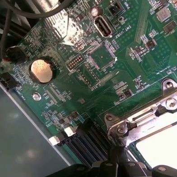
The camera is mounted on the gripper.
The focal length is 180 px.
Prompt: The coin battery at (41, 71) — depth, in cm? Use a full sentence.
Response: The camera sees the coin battery at (41, 71) at a depth of 14.7 cm.

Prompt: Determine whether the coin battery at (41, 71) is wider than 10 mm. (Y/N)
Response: Y

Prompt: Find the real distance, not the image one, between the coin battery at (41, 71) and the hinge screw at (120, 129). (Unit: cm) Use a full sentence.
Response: The actual distance between the coin battery at (41, 71) and the hinge screw at (120, 129) is close to 8.2 cm.

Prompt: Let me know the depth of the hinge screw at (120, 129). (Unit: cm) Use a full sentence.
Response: The hinge screw at (120, 129) is at a depth of 15.1 cm.

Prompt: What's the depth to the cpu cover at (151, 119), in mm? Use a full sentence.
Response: The camera sees the cpu cover at (151, 119) at a depth of 140 mm.

